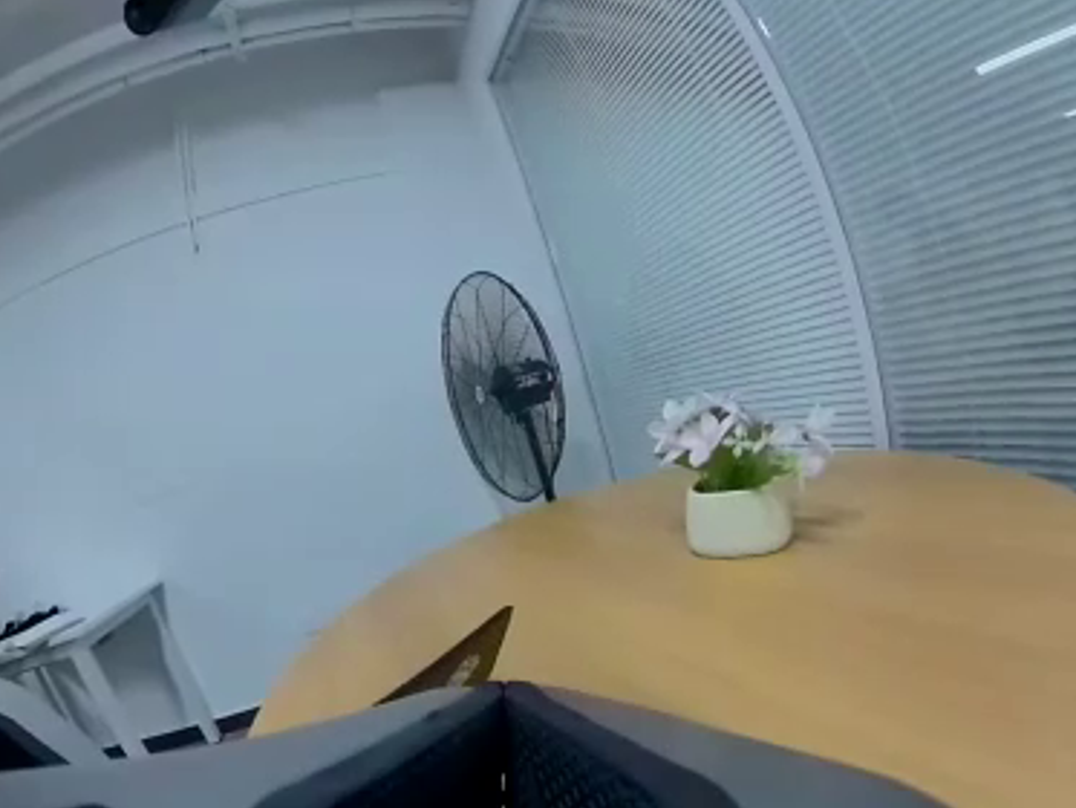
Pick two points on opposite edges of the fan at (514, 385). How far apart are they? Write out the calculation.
True size ≈ 39.0 cm
Opposite edges: (450, 395), (561, 379)
Apparent size = √((561 - 450)² + (395 - 379)²) = 112 px
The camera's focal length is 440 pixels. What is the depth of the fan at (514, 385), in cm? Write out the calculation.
Distance = focal length · true size / apparent size = 440 · 39.0 / 112 = 153.2 cm
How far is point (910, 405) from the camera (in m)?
0.622
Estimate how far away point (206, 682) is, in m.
1.562
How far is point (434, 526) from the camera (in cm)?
179.8
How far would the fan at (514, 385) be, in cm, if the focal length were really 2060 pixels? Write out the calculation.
Distance = focal length · true size / apparent size = 2060 · 39.0 / 112 = 717.3 cm
